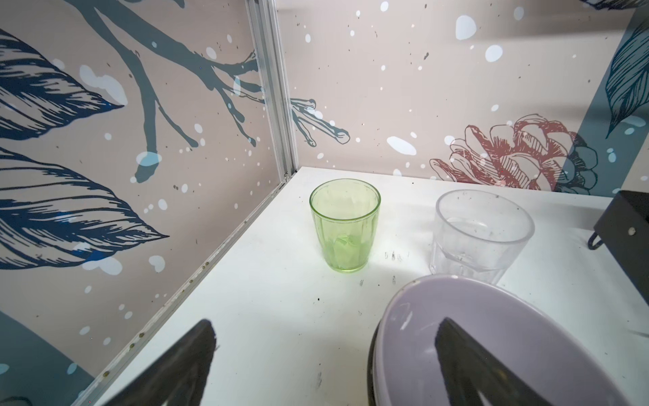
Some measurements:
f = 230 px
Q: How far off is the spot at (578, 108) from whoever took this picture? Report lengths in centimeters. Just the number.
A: 37
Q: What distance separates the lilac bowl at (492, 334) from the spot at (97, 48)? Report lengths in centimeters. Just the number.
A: 41
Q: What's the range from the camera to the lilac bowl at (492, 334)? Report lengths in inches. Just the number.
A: 6
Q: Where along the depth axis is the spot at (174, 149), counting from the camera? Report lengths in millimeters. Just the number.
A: 320
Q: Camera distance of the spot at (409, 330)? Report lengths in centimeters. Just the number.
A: 14
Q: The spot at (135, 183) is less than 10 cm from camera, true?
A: nope
